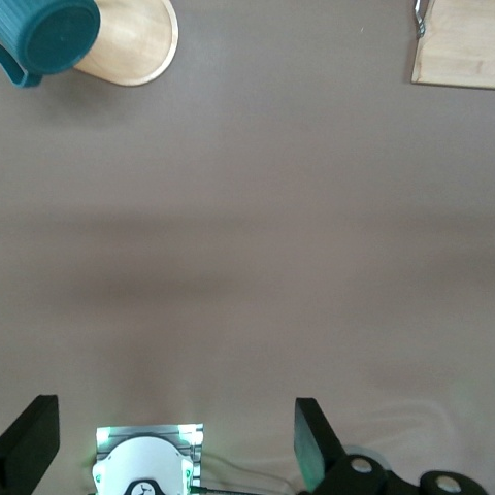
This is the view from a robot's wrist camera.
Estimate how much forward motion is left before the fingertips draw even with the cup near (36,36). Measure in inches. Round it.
6 in.

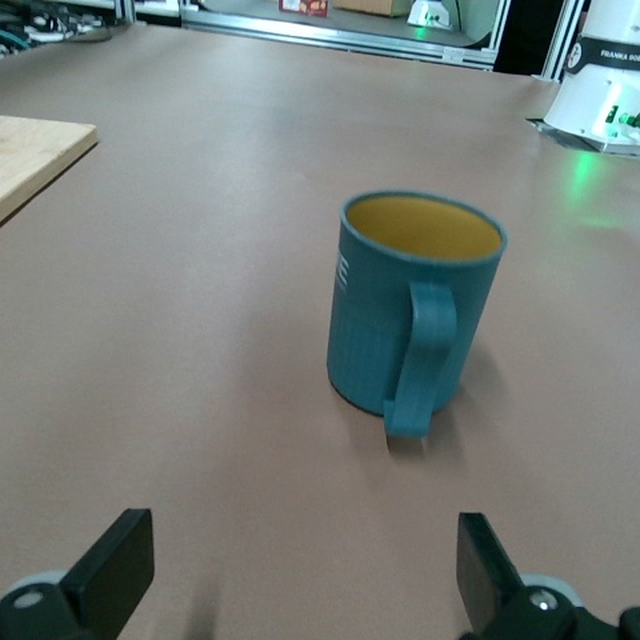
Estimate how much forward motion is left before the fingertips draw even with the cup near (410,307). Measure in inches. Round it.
3 in.

